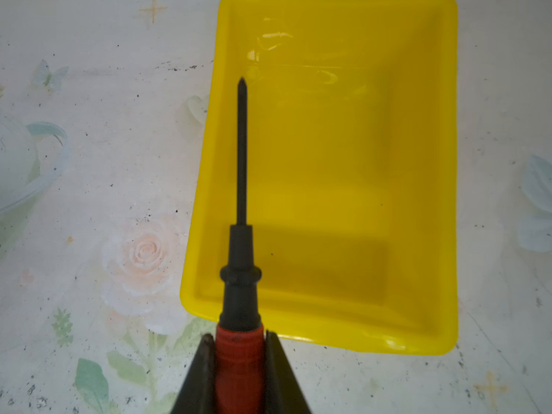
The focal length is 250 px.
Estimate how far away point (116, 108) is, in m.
0.28
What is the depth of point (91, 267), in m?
0.26
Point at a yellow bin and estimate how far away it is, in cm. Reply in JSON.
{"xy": [344, 58], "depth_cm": 24.5}
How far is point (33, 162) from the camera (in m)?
0.29
